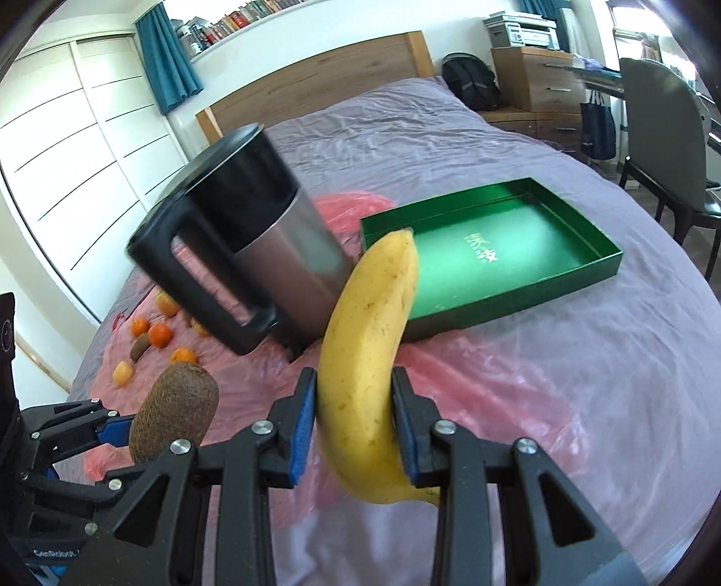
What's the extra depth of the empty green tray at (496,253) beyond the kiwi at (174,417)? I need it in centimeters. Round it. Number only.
21
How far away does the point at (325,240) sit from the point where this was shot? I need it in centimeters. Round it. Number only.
27
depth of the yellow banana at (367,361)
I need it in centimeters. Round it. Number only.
9
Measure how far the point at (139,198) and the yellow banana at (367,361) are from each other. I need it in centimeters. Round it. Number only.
174
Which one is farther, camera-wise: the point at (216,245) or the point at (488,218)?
point at (488,218)
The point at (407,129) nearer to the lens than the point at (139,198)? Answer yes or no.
yes
